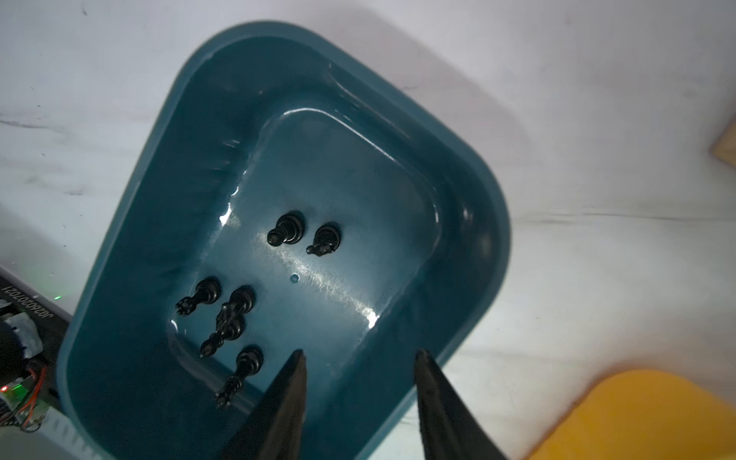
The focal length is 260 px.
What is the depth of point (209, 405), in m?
0.194
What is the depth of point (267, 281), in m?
0.191
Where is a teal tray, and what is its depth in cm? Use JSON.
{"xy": [490, 222], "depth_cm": 10.9}
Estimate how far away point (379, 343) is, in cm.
17.8
